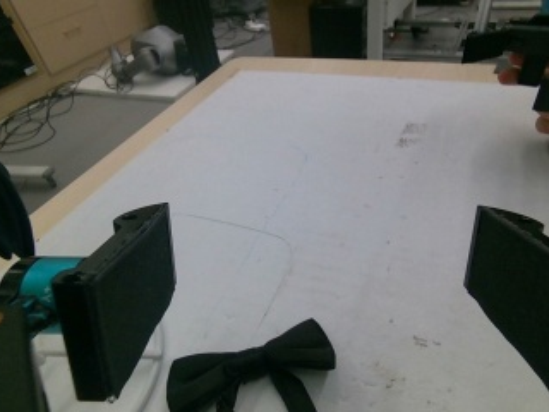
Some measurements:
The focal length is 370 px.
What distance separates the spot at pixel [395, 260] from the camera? The spot at pixel [395, 260] sits about 0.277 m away.
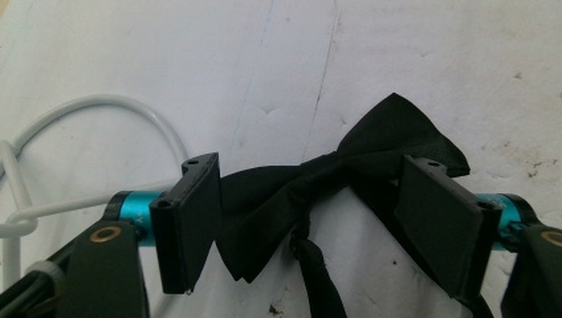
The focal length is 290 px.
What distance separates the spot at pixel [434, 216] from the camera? The spot at pixel [434, 216] sits about 0.073 m away.
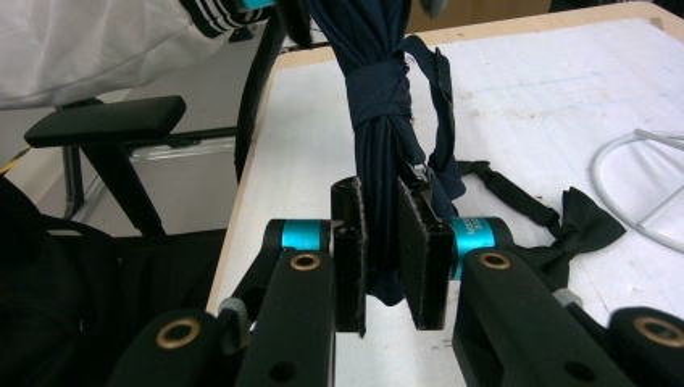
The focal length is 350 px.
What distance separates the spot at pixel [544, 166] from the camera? The spot at pixel [544, 166] sits about 0.309 m away.
